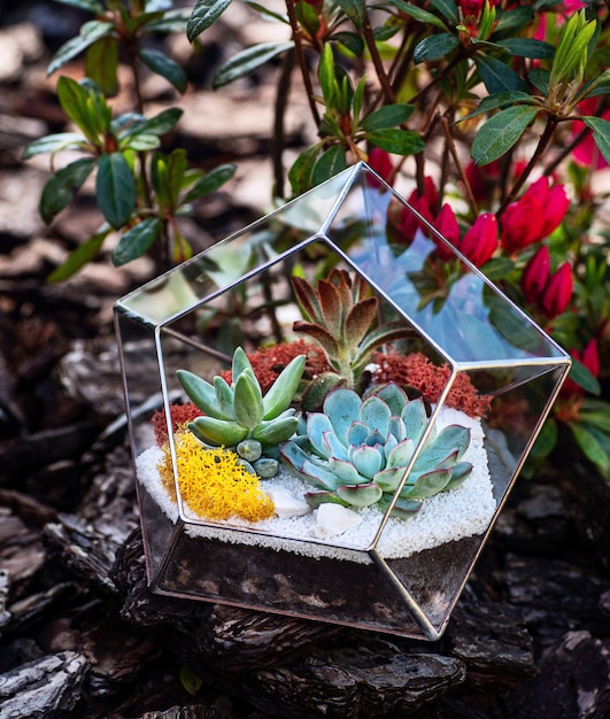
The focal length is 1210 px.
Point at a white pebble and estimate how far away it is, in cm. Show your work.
Position in the image: (333, 520)
Edge pixels: (311, 526), (358, 515)
Apparent span = sqrt((358 - 311)^2 + (526 - 515)^2) = 48 px
True span: about 2.0 cm
Depth = focal length * true span / apparent span = 1210 * 2.0 / 48 = 50.4 cm
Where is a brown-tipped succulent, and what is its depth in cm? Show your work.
Position in the image: (341, 329)
Edge pixels: (340, 270), (342, 384)
Apparent span = sqrt((342 - 340)^2 + (384 - 270)^2) = 114 px
True span: about 5.3 cm
Depth = focal length * true span / apparent span = 1210 * 5.3 / 114 = 56.3 cm
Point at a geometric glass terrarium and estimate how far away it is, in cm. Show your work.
Position in the image: (346, 432)
Edge pixels: (305, 615), (367, 167)
Apparent span = sqrt((367 - 305)^2 + (615 - 167)^2) = 452 px
True span: about 20.2 cm
Depth = focal length * true span / apparent span = 1210 * 20.2 / 452 = 54.1 cm
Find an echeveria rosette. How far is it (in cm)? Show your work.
Position in the image: (375, 451)
Edge pixels: (283, 445), (471, 465)
Apparent span = sqrt((471 - 283)^2 + (465 - 445)^2) = 189 px
True span: about 8.2 cm
Depth = focal length * true span / apparent span = 1210 * 8.2 / 189 = 52.5 cm
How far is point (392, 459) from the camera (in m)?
0.508
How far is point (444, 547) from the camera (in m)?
0.518
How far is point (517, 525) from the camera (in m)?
0.661
